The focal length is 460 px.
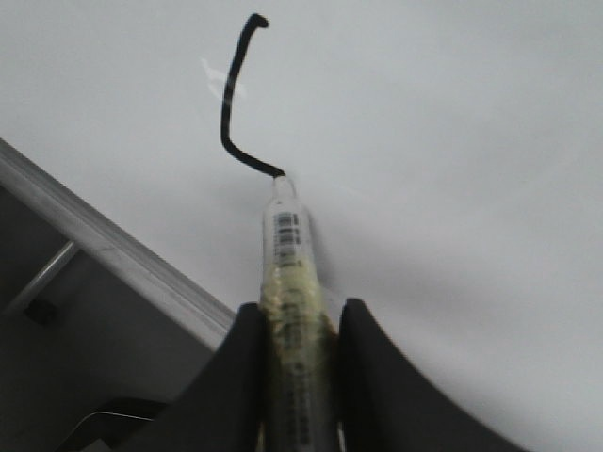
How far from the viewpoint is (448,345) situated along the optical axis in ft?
0.48

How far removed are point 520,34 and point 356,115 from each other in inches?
1.87

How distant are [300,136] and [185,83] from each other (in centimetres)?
4.5

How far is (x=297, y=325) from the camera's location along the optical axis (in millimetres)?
100

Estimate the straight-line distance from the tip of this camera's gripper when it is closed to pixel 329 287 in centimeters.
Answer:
4.3

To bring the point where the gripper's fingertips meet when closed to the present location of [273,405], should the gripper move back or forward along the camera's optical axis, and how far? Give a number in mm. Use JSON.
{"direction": "back", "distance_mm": 45}

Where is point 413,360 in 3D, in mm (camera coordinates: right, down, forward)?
(36, 48, 154)

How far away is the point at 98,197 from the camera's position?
0.19m

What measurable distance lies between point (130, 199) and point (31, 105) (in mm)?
56

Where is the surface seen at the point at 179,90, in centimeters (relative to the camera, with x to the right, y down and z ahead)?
(-4.3, -4.3, 16.0)

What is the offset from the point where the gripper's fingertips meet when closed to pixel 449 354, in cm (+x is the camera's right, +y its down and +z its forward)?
(4.6, 1.2, 3.1)

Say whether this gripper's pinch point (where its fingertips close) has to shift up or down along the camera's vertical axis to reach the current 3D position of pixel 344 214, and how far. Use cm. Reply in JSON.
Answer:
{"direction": "up", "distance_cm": 3.2}

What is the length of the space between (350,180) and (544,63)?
0.198ft

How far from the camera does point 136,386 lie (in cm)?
100.0

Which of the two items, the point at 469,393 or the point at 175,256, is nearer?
the point at 469,393

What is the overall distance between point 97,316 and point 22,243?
0.25m

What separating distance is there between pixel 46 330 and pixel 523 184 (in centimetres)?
115.1

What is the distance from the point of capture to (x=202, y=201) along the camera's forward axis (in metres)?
0.17

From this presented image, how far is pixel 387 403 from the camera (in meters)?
0.07

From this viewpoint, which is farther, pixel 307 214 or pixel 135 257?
pixel 135 257

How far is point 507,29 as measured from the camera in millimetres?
120

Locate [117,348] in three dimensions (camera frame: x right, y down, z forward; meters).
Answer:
(-0.416, 0.294, 1.028)

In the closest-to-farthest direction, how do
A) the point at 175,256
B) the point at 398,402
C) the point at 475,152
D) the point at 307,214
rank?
1. the point at 398,402
2. the point at 475,152
3. the point at 307,214
4. the point at 175,256

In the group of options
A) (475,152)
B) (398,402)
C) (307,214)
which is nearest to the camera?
(398,402)

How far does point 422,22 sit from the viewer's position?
0.417ft

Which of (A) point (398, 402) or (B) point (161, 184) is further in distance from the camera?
(B) point (161, 184)

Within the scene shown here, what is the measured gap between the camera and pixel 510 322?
139 mm
